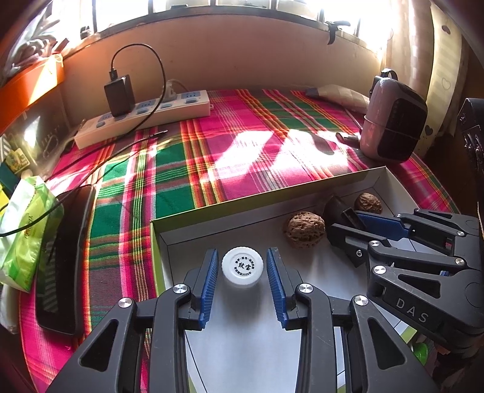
How wide does the walnut at x=305, y=228 measure?
A. 16 mm B. 29 mm
B
Need to know the nearer one: the power strip at x=194, y=104 or the walnut at x=305, y=228.
A. the walnut B. the power strip
A
Next, the distance between the walnut at x=305, y=228 and the power strip at x=194, y=104.
A. 247 mm B. 152 mm C. 93 mm
A
